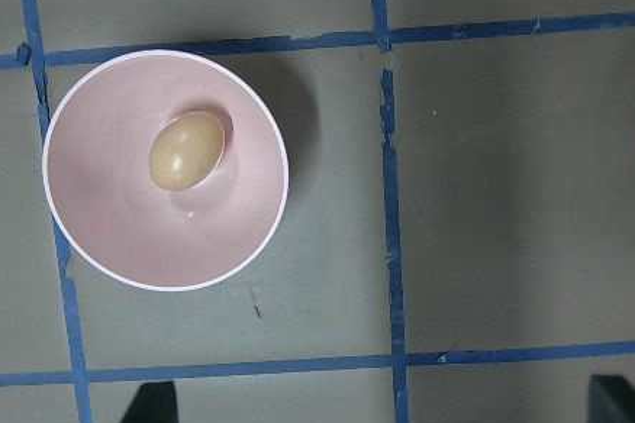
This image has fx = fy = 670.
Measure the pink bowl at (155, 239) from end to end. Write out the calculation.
Real span ≈ 14.7 cm
Endpoints: (42, 170), (287, 170)
Span in pixels = 287 − 42 = 245 px
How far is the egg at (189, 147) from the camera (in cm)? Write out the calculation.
Real span ≈ 5.7 cm
Endpoints: (155, 182), (218, 120)
Span in pixels = √((218 − 155)² + (182 − 120)²) = 88 px
Distance from the camera = focal length × real span / span in pixels = 670 × 5.7 / 88 = 43.4 cm
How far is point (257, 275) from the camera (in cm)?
48.5
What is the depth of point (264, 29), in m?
0.456
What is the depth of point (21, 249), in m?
0.485
